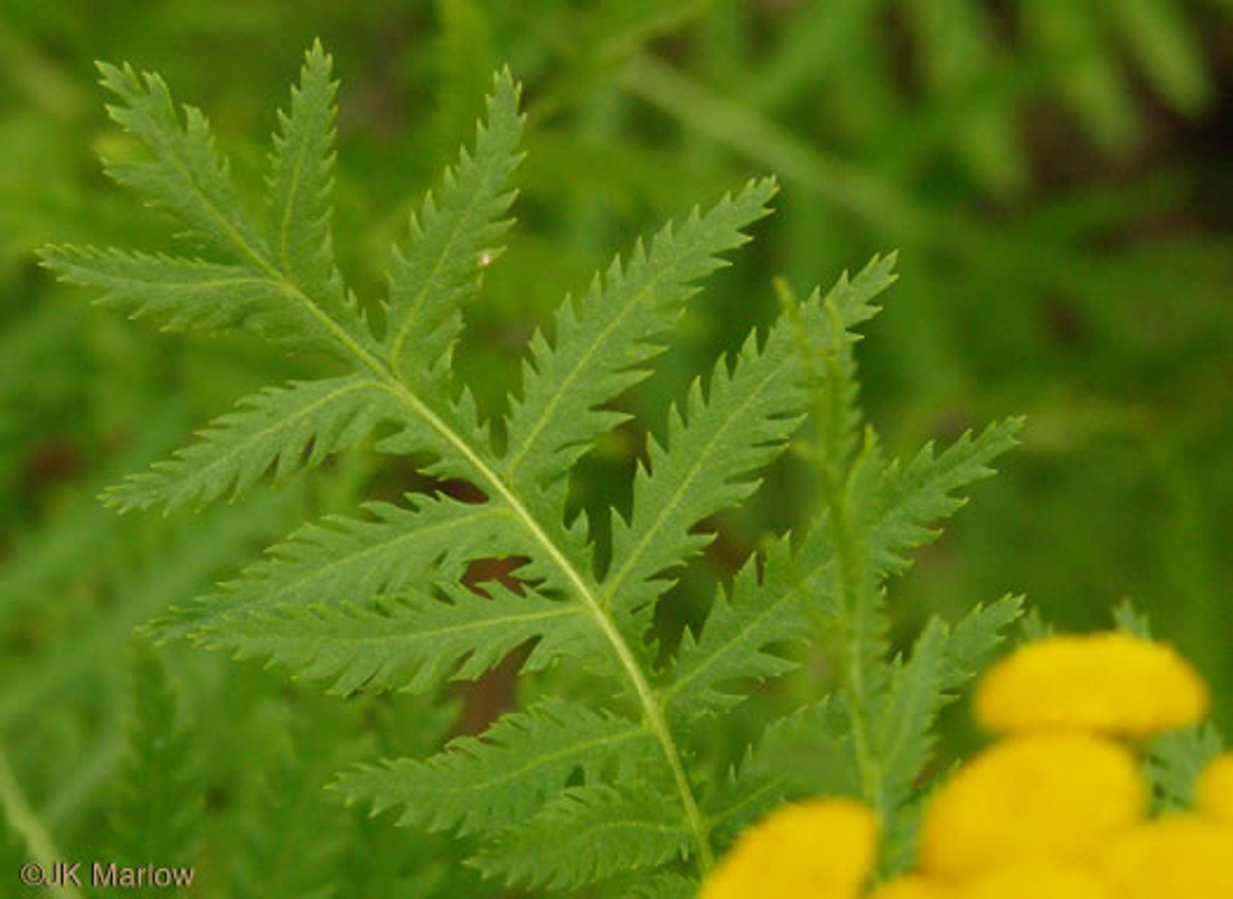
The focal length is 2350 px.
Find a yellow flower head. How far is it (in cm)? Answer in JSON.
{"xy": [1093, 686], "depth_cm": 10.4}
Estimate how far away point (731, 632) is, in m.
0.128
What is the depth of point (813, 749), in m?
0.112
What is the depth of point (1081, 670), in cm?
10.5
